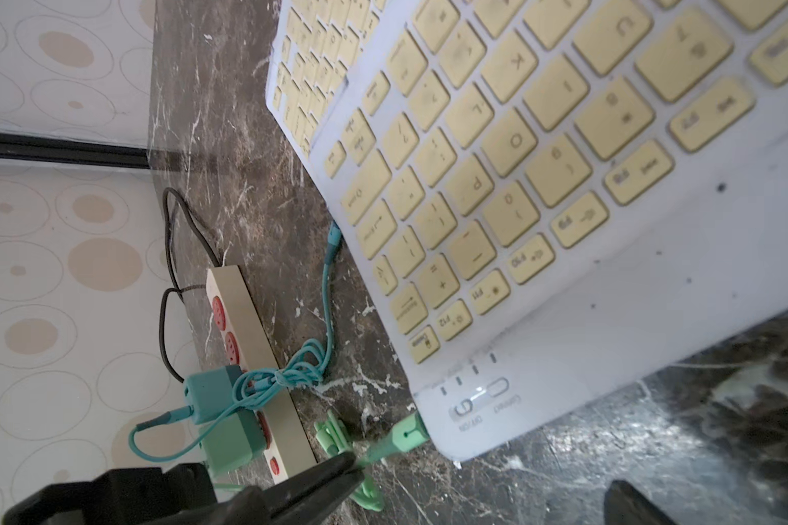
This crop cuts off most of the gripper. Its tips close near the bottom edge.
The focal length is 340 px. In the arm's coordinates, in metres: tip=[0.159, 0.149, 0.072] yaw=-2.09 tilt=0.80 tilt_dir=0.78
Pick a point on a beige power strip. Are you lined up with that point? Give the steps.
Beige power strip: at (290, 457)
Spot straight below the gripper: (497, 449)
Gap right in the image ≈ -0.239 m
Gap up in the image ≈ -0.144 m
Image right, in the arm's axes = (cos(yaw), sin(yaw)) = (cos(-2.09), sin(-2.09)) = (-0.496, -0.868)
Image up, in the arm's axes = (-sin(yaw), cos(yaw)) = (0.868, -0.496)
Move = gap right × image right + gap up × image up = -0.239 × (-0.496, -0.868) + (-0.144) × (0.868, -0.496) = (-0.006, 0.279) m
Target = tip + move = (0.159, 0.149) + (-0.006, 0.279) = (0.153, 0.428) m
Length of the move = √((-0.006)² + 0.279²) = 0.279 m
Lined up (within 0.02 m)? 0.279 ≥ 0.02, so no
